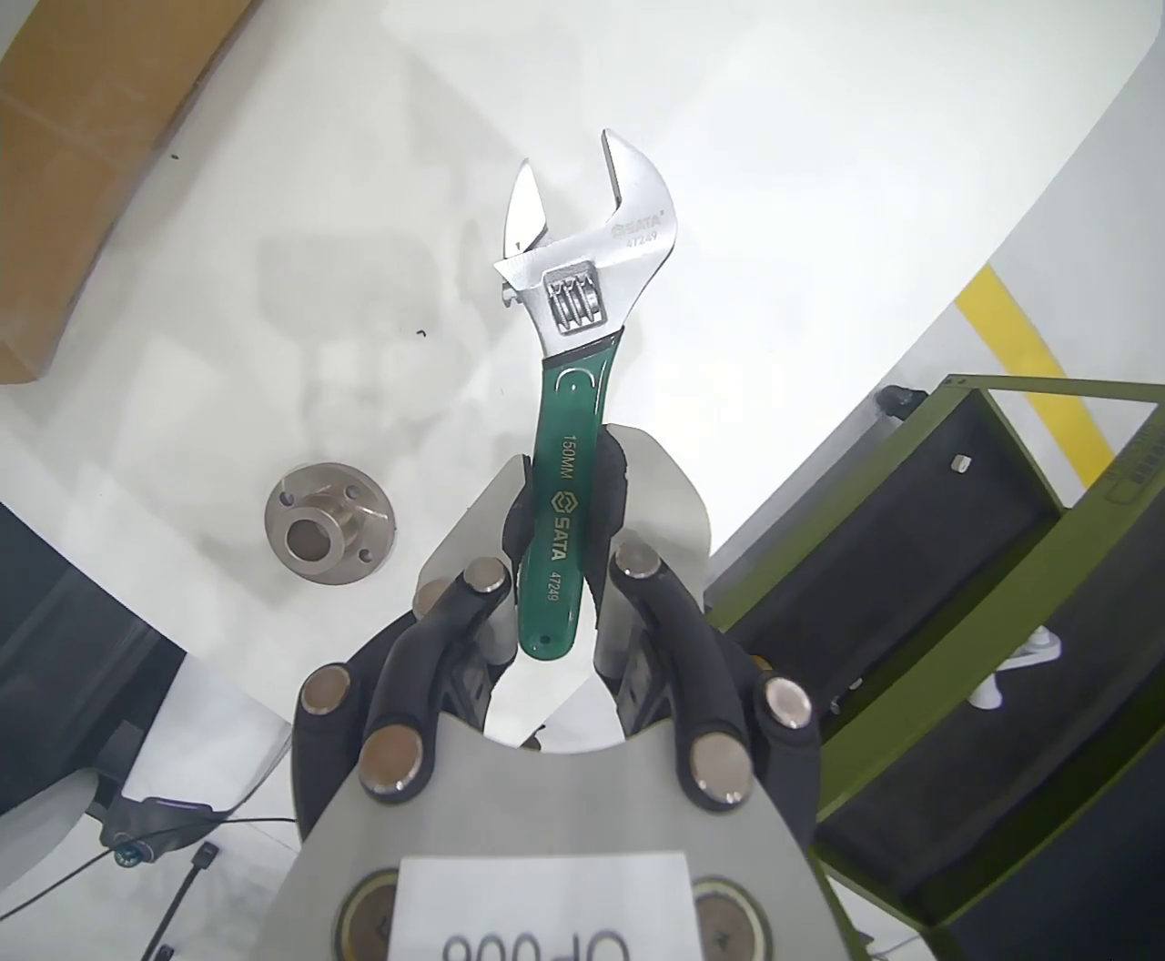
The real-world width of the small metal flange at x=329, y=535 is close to 57 millimeters.
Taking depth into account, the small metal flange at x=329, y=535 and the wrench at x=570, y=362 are 133 millimeters apart.
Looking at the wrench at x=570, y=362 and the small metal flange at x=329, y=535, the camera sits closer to the wrench.
